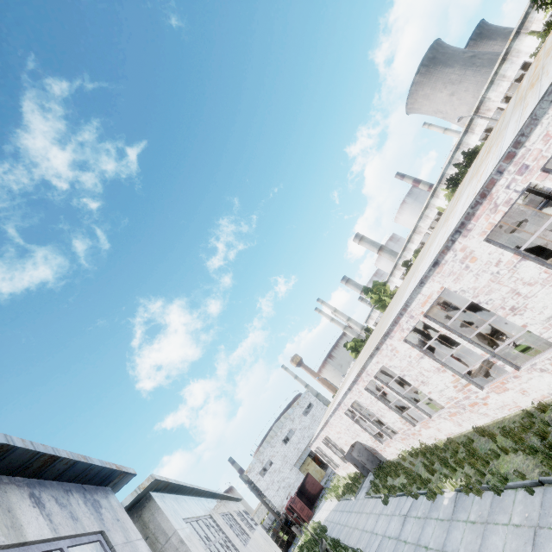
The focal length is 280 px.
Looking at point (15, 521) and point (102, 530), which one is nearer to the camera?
point (15, 521)

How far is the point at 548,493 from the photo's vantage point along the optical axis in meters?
6.73

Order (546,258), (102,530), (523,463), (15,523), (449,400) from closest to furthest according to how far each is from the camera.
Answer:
(15,523) → (102,530) → (523,463) → (449,400) → (546,258)

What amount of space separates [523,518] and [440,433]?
7478 millimetres

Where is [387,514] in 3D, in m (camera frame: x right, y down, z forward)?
(5.97, 12.74, 14.75)

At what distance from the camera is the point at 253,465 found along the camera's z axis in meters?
49.8

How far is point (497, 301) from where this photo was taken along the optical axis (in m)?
7.96

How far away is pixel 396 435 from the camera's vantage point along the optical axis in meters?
17.6

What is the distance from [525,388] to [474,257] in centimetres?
520

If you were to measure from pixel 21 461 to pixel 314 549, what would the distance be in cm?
3063

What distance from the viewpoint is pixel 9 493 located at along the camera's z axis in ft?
11.6

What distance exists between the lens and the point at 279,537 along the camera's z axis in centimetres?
3794

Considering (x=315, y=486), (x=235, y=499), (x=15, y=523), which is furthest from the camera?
(x=315, y=486)

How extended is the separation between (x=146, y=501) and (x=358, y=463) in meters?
20.9

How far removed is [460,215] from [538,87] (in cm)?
288

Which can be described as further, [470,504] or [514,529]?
[470,504]

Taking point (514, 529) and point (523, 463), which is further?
point (523, 463)

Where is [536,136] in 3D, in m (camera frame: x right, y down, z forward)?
(5.15, -2.76, 5.47)

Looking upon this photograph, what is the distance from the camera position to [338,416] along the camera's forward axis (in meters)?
21.9

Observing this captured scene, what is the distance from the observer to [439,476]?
36.8ft

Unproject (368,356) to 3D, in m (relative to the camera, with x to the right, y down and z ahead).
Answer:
(4.58, 3.99, 13.64)

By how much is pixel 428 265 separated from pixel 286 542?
156ft

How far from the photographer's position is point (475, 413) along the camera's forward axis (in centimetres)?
1134
